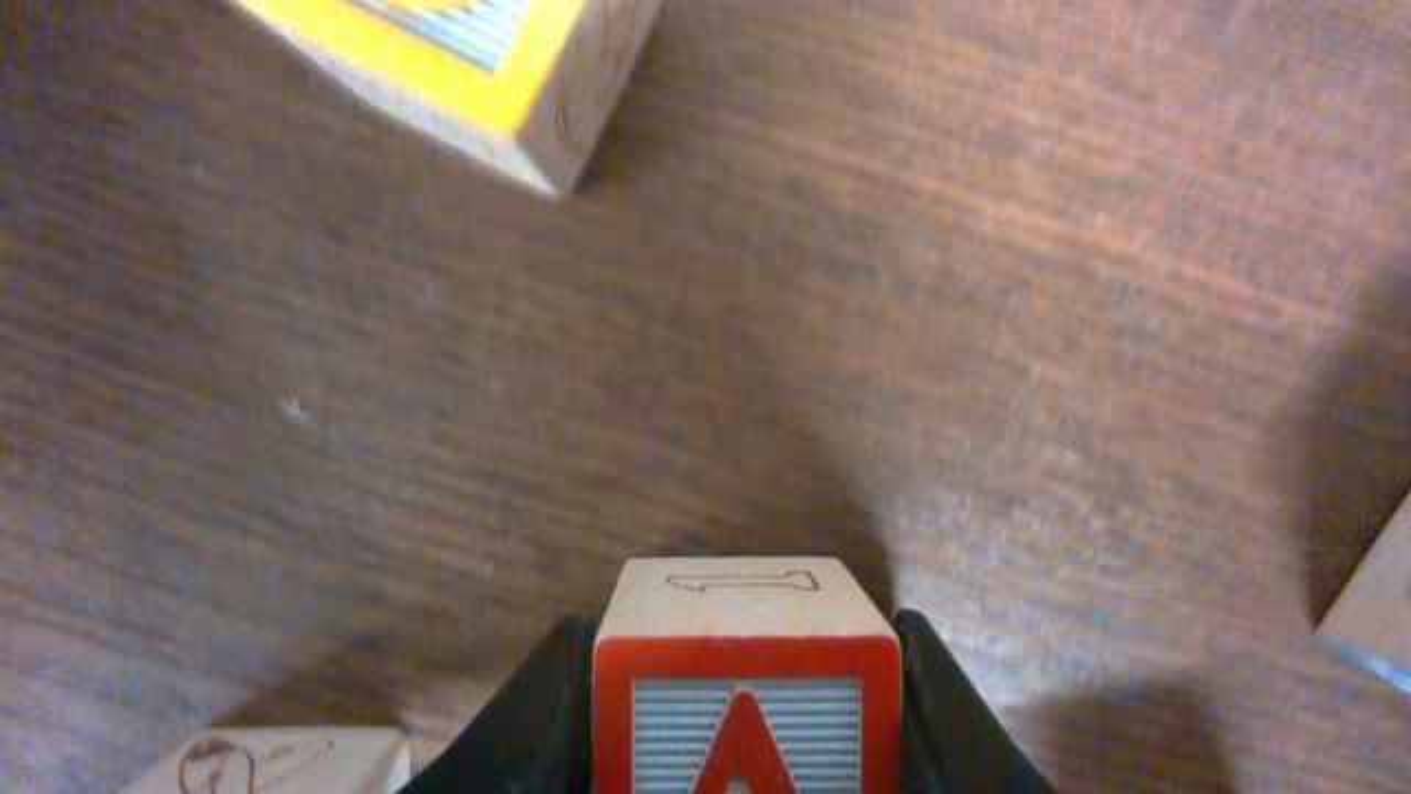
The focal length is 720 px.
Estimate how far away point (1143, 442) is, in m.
0.103
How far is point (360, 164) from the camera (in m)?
0.097
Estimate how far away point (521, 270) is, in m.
0.099
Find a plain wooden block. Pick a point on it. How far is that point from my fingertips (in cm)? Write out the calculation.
Where the fingertips would meet: pixel (697, 657), depth ~ 9.5 cm
Plain wooden block: pixel (243, 759), depth ~ 9.6 cm
Ahead = object depth - fingertip depth = 9.6 - 9.5 = 0.1 cm
Right of the fingertips ~ -6.2 cm
Down from the fingertips ~ 1.5 cm
Distance = sqrt(ahead**2 + right**2 + down**2) = sqrt(0.1**2 + (-6.2)**2 + 1.5**2) = 6.4 cm
